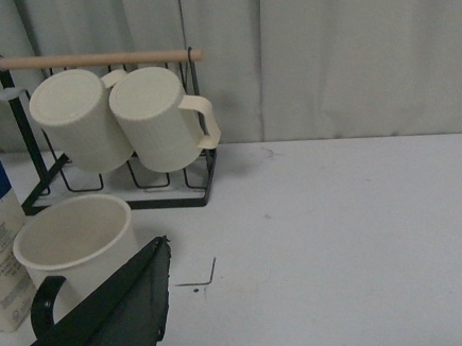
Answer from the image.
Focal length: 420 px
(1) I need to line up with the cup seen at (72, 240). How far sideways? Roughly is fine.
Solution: Left: 22 cm.
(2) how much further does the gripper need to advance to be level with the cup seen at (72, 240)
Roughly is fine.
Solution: 23 cm.
